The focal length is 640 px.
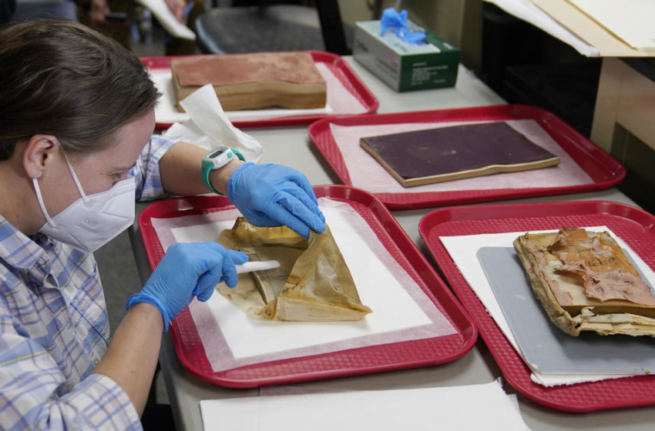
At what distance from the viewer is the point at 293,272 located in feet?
3.33

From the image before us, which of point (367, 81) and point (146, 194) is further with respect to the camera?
point (367, 81)

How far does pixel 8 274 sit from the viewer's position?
84cm

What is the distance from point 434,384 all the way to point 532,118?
986mm

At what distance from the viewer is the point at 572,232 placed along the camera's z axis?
1111 millimetres

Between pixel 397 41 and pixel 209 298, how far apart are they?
1.08 m

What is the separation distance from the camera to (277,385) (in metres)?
0.86

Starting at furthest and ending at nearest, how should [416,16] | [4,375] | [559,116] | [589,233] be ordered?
[416,16] → [559,116] → [589,233] → [4,375]

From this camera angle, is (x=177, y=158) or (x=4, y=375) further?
(x=177, y=158)

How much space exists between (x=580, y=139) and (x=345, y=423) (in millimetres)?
1008

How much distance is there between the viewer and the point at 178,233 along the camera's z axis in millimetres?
1178

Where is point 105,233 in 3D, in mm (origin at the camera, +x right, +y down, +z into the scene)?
(-340, 28, 984)

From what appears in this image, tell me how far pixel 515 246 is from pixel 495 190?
9.7 inches

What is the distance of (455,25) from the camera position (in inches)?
79.0

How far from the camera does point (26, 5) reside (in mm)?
2828

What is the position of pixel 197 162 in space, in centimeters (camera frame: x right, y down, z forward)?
(-26, -11, 128)

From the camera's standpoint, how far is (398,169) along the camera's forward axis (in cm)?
136

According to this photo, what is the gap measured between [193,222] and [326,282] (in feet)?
1.12

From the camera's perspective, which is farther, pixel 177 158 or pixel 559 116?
pixel 559 116

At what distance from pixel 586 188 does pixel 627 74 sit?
0.84 ft

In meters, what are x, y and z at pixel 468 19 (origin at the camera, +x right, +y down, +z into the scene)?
(0.42, -0.59, 1.94)

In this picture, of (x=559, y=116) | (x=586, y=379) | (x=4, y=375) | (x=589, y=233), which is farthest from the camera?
(x=559, y=116)

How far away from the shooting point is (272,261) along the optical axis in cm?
106
